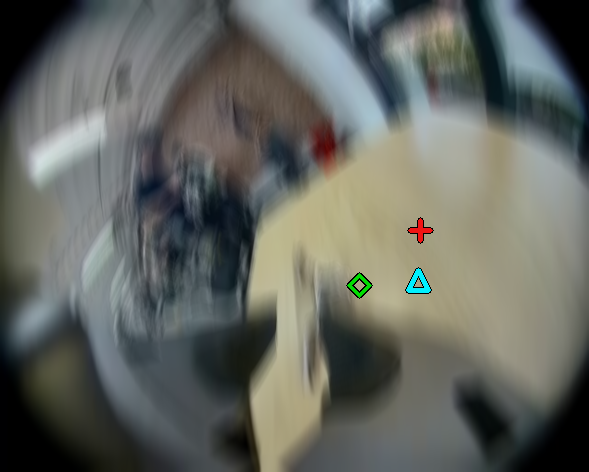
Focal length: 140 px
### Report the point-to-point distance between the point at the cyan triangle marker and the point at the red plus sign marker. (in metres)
It comes to 0.06 m.

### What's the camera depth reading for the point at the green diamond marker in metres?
It's 0.15 m away.

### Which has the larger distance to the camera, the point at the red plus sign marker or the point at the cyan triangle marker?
the point at the red plus sign marker

